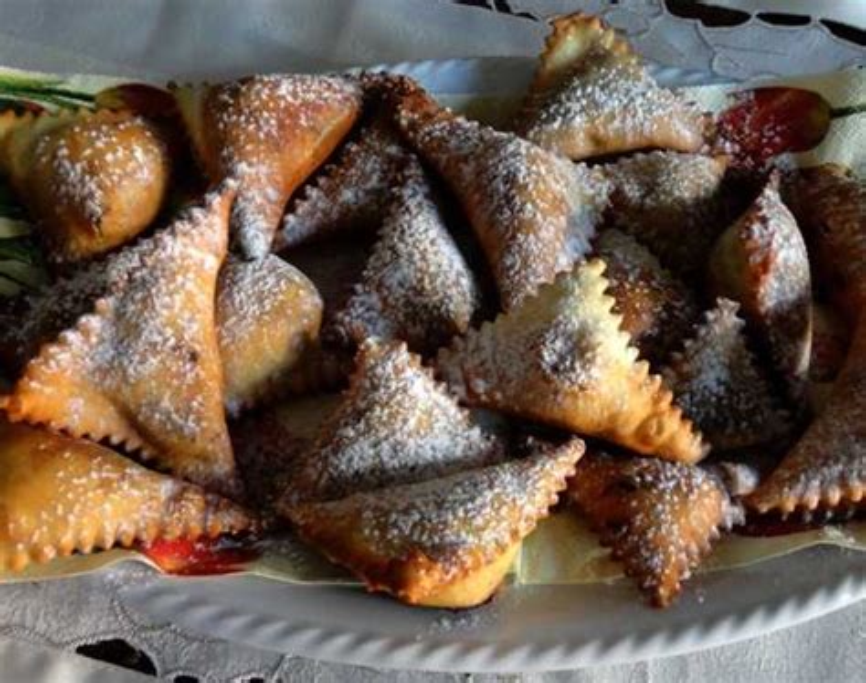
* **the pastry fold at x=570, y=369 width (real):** 4.9 cm.
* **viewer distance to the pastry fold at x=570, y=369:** 62.7 cm.
